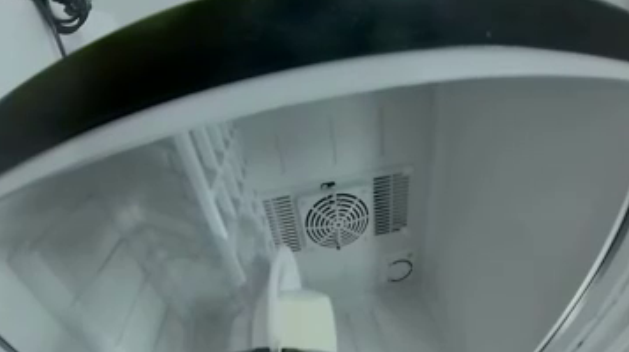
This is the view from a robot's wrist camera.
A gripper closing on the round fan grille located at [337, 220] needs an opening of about 7.8 cm.
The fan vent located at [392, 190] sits 31.2 cm from the camera.
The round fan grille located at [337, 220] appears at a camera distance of 32.0 cm.
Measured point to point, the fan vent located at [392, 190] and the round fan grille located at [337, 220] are 7.8 cm apart.
